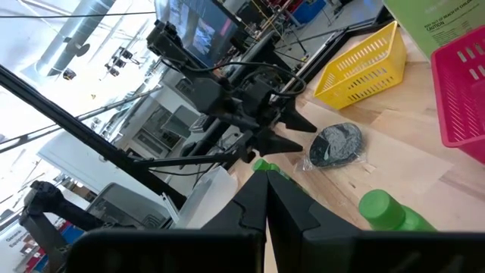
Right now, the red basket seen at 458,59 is 298 millimetres from the gripper tips.
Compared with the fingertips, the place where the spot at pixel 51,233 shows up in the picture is lower.
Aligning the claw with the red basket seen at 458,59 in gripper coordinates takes 228 millimetres to the right and 42 millimetres up.
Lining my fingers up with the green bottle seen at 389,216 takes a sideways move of 81 millimetres to the right.
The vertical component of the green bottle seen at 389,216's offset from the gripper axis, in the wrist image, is 44 millimetres down.
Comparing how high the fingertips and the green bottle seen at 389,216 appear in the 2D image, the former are higher.
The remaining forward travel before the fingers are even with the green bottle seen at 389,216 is 30 millimetres.
